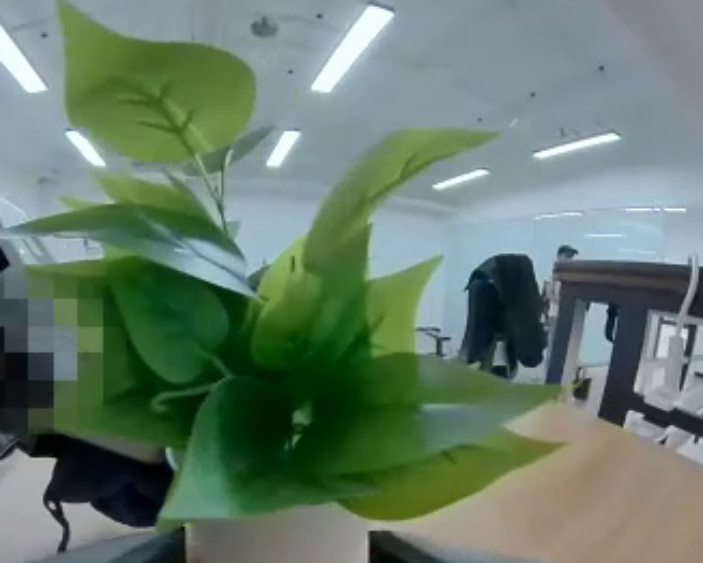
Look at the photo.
<question>Need to know the nearer one: the spot at pixel (538, 293) or the spot at pixel (26, 372).</question>
<answer>The spot at pixel (26, 372) sits closer.</answer>
<question>Estimate the camera's range to the spot at pixel (317, 87).</question>
<answer>I'd estimate 2.95 meters.</answer>
<question>what depth is the spot at pixel (478, 325) at</question>
<answer>Its depth is about 2.02 meters.</answer>
<question>How far is the spot at pixel (523, 316) from me, looking through this camera?</question>
<answer>Somewhere near 1.97 meters.</answer>
